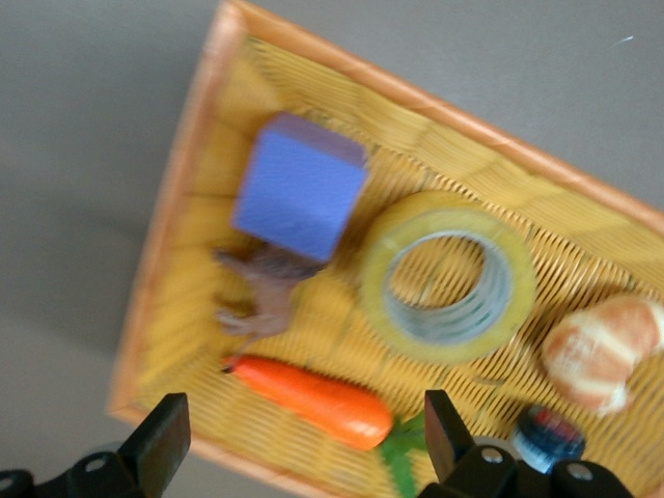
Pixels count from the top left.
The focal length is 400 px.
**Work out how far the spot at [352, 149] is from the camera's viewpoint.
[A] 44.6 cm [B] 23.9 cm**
[B] 23.9 cm

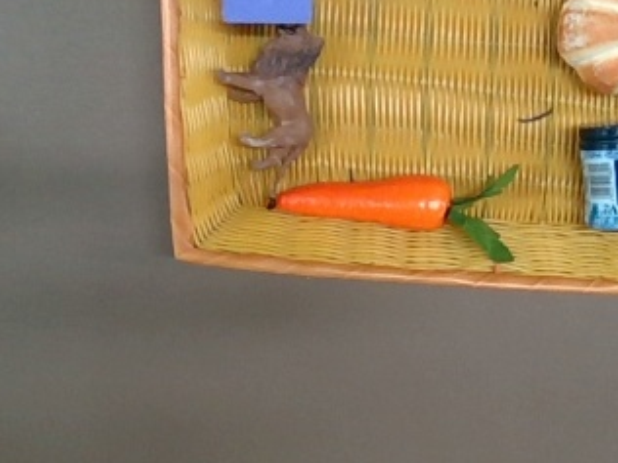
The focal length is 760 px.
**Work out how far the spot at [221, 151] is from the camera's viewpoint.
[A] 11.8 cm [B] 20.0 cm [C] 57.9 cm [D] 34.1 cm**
[C] 57.9 cm

